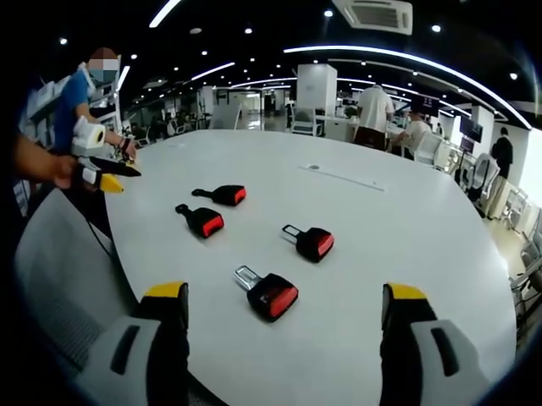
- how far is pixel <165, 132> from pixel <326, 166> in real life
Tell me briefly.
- The straight-line distance between pixel <326, 166> and pixel <165, 132> is 17.9 ft.
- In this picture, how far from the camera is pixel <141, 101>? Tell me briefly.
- The camera is separated from pixel <141, 101> by 13.7 ft.
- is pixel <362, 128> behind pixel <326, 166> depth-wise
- yes
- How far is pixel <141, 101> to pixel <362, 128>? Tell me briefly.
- Between pixel <141, 101> and pixel <362, 128>, the distance is 23.1 ft.
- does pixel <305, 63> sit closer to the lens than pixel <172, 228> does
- no
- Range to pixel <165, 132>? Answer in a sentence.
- As far as I can tell, pixel <165, 132> is 13.9 ft from the camera.
